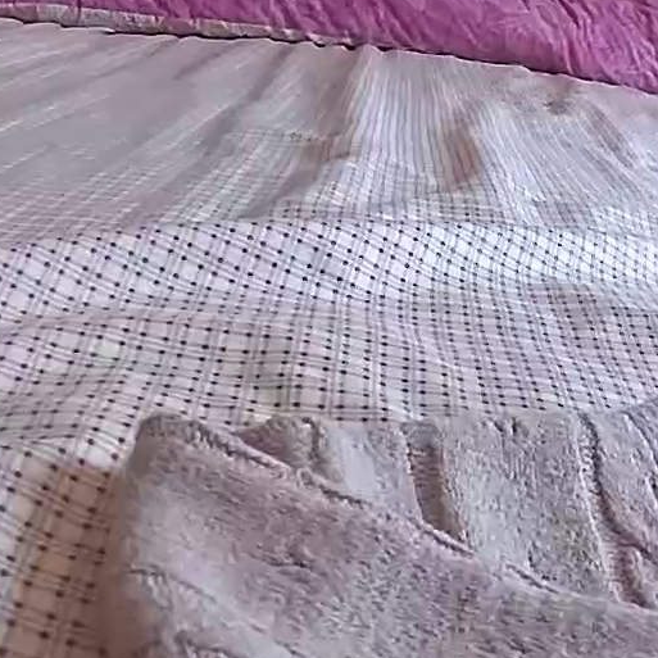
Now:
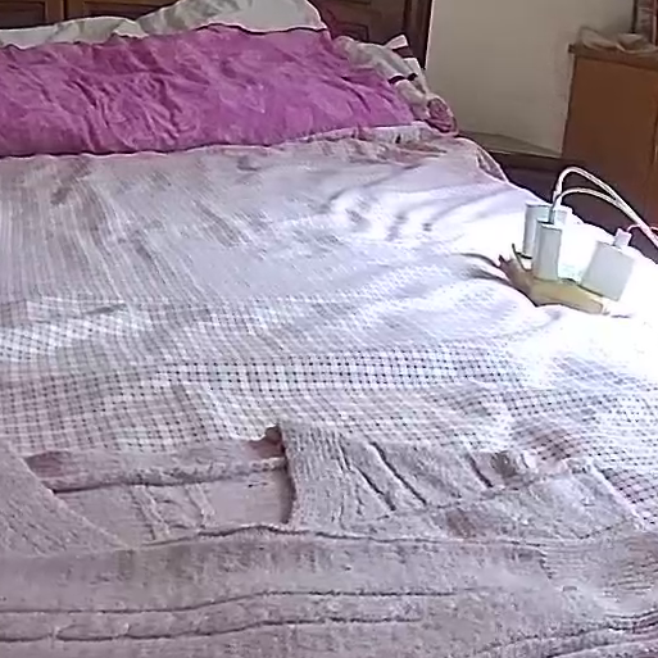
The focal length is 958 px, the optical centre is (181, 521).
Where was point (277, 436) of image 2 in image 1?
out of view
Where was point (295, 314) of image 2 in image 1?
out of view
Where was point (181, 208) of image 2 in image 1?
out of view
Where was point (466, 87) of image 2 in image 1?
out of view
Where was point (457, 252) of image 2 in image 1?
out of view
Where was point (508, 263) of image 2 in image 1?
out of view
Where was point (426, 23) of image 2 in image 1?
out of view
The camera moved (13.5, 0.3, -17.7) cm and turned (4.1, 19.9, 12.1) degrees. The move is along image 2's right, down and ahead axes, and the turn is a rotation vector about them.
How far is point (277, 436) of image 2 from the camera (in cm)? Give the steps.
In image 1: out of view, so can't triangulate
Depth by eye: about 51.6 cm
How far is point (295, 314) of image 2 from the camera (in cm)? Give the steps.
In image 1: out of view, so can't triangulate
Depth by eye: about 74.1 cm
